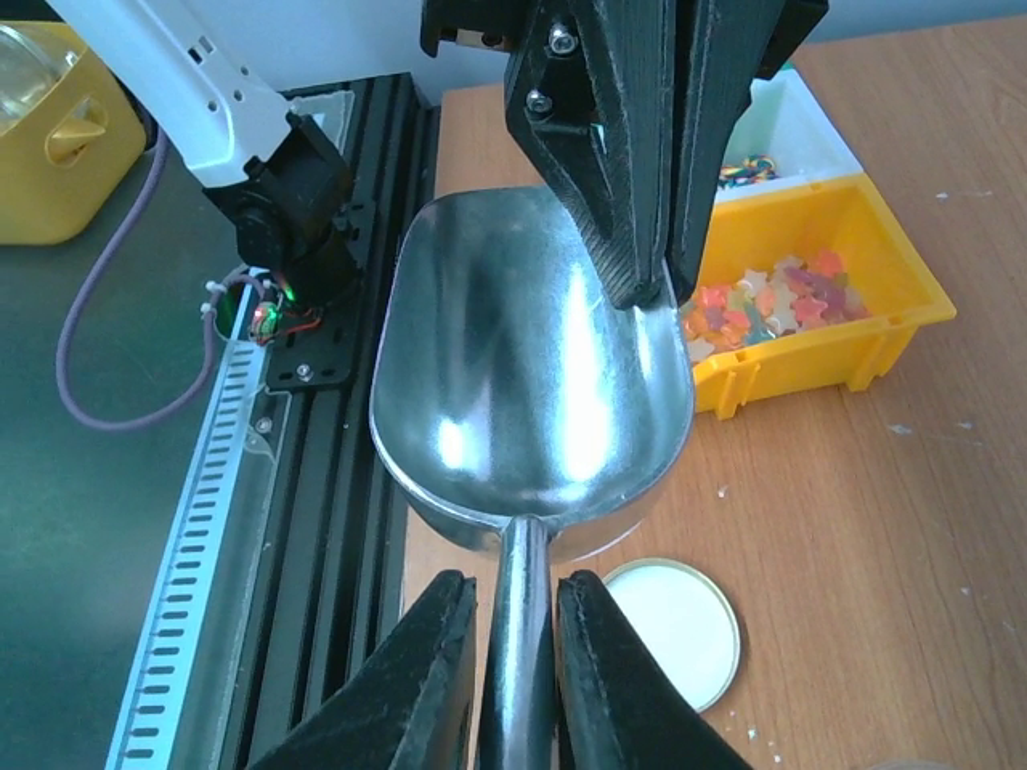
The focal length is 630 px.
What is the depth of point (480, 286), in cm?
14.1
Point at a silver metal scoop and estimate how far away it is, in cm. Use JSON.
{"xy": [533, 405], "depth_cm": 12.4}
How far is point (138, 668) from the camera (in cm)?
39.3
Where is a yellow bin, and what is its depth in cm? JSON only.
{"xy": [66, 153], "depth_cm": 58.4}
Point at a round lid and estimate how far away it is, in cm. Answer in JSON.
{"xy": [682, 616], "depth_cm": 35.8}
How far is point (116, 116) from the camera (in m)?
0.632
